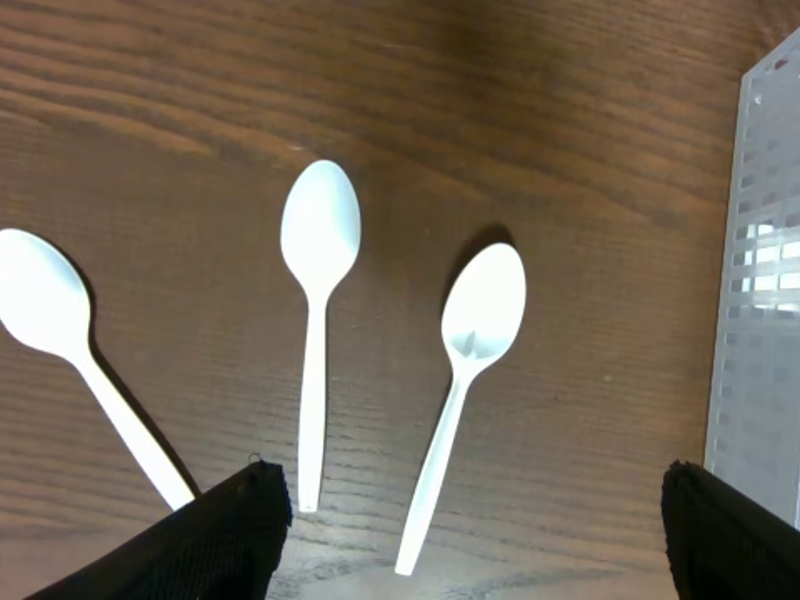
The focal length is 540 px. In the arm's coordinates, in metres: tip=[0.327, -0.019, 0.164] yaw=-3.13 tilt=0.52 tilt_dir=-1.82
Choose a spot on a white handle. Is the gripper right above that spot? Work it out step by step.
White handle: at (137, 435)
Going straight down, the gripper lands at: (413, 385)
Offset right in the picture: about -0.128 m
Offset up in the picture: about -0.024 m
Picture right, in the arm's axes = (cos(yaw), sin(yaw)) = (cos(-3.13), sin(-3.13)) = (-1.000, -0.012)
Picture up, in the arm's axes = (-sin(yaw), cos(yaw)) = (0.012, -1.000)
Move = offset right * picture right + offset up * picture up = -0.128 * (-1.000, -0.012) + (-0.024) * (0.012, -1.000) = (0.128, 0.026) m
Target = tip + move = (0.327, -0.019) + (0.128, 0.026) = (0.455, 0.007) m
Length of the move = sqrt(0.128^2 + 0.026^2) = 0.131 m
Lined up (within 0.02 m)? 0.131 >= 0.02, so no
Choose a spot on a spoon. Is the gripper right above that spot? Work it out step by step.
Spoon: at (485, 302)
Going straight down, the gripper lands at: (413, 385)
Offset right in the picture: about 0.033 m
Offset up in the picture: about 0.042 m
Picture right, in the arm's axes = (cos(yaw), sin(yaw)) = (cos(-3.13), sin(-3.13)) = (-1.000, -0.012)
Picture up, in the arm's axes = (-sin(yaw), cos(yaw)) = (0.012, -1.000)
Move = offset right * picture right + offset up * picture up = 0.033 * (-1.000, -0.012) + 0.042 * (0.012, -1.000) = (-0.032, -0.042) m
Target = tip + move = (0.327, -0.019) + (-0.032, -0.042) = (0.295, -0.061) m
Length of the move = sqrt((-0.032)^2 + (-0.042)^2) = 0.053 m
Lined up (within 0.02 m)? 0.053 >= 0.02, so no
